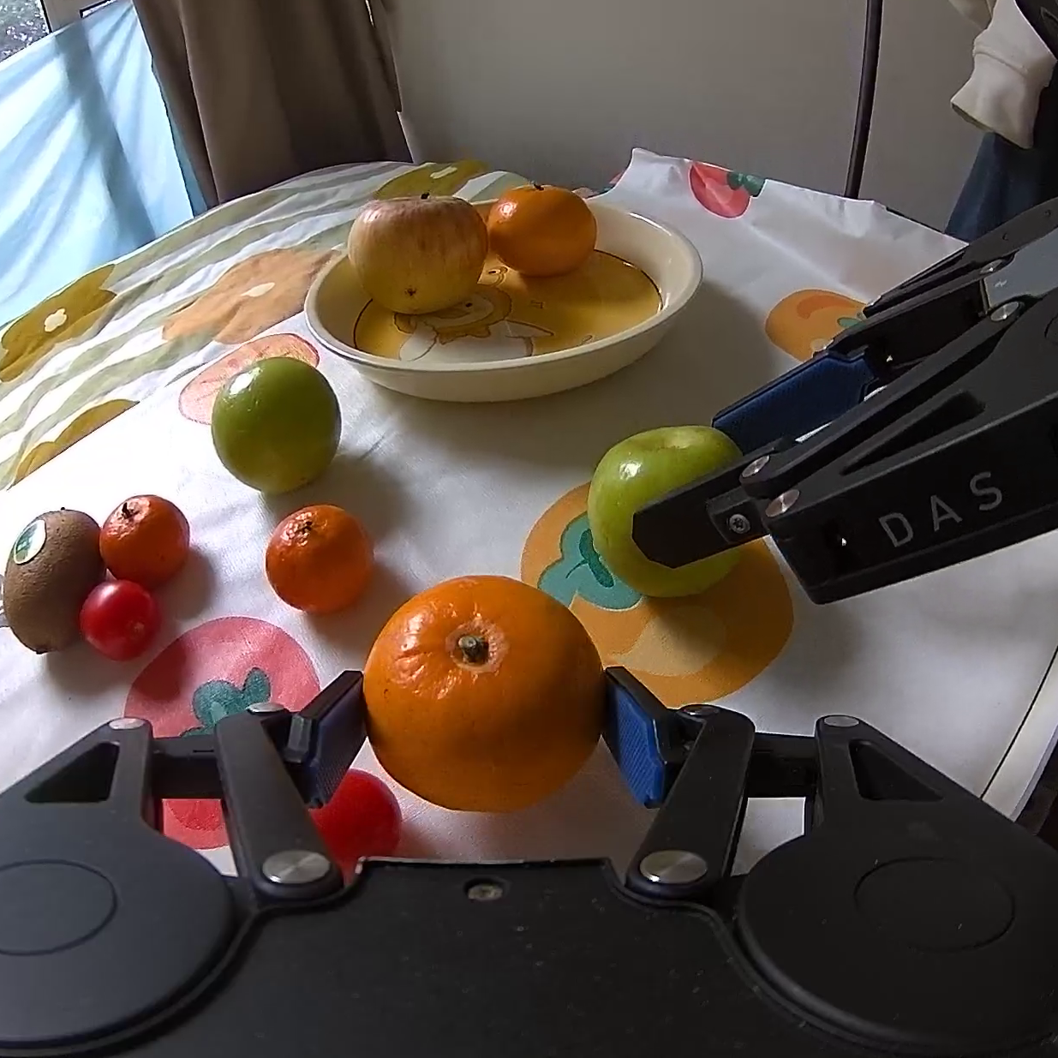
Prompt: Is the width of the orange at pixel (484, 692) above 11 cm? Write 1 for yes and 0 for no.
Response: 0

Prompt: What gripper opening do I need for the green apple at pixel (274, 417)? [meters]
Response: I'd estimate 0.052 m.

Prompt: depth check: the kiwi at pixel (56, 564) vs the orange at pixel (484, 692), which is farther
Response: I'd go with the kiwi.

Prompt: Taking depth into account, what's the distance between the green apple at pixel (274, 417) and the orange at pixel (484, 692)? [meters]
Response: My estimate is 0.153 m.

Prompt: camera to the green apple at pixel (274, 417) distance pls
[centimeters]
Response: Looks like 23.1 cm.

